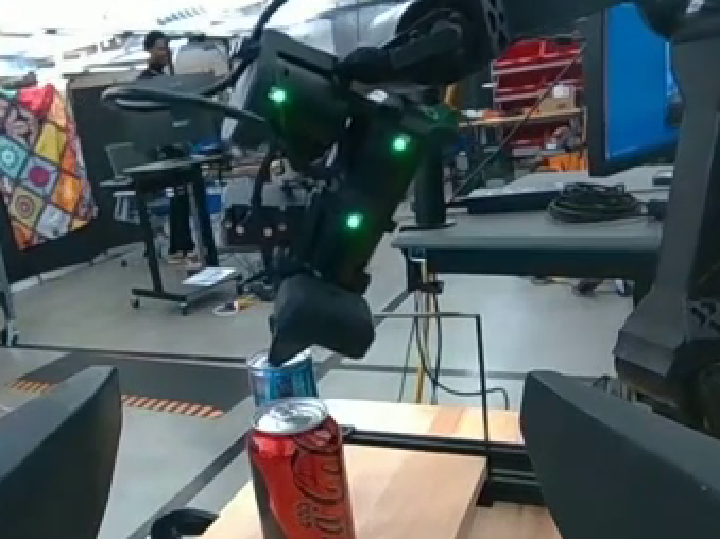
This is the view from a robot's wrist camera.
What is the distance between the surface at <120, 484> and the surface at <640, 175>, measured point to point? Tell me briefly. I get 199.9 centimeters.
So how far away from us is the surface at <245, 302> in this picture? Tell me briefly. Roughly 448.4 centimeters.
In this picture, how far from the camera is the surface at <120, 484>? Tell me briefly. I'd say 238.5 centimeters.
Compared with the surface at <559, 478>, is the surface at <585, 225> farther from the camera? yes
